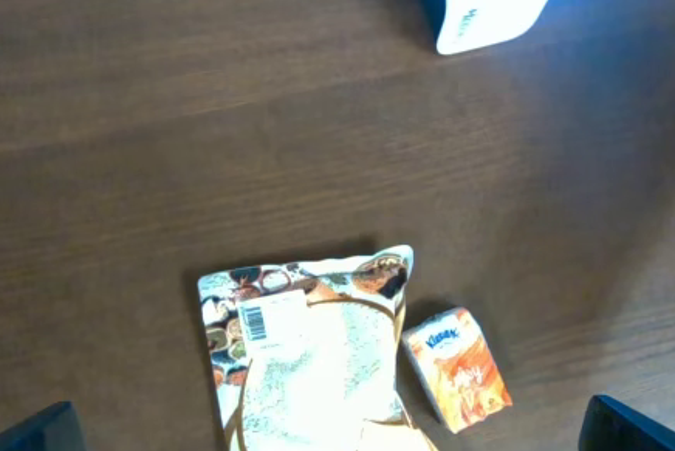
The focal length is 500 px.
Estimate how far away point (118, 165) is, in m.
0.376
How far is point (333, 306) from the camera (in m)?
0.355
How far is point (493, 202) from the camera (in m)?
0.404
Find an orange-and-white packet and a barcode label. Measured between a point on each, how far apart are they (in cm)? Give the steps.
Orange-and-white packet: at (446, 346), depth ≈ 35.1 cm
Barcode label: at (274, 315), depth ≈ 35.8 cm
Offset across the image ≈ 12.2 cm
Depth offset = 35.8 - 35.1 = 0.7 cm
Total distance = √(offset across the image² + depth offset²) = √(12.2² + 0.7²) = 12.2 cm
